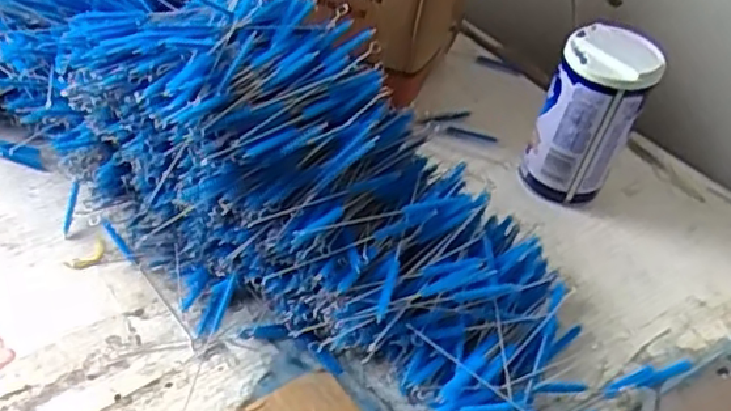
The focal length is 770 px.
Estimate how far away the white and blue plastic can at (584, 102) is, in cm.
57.1
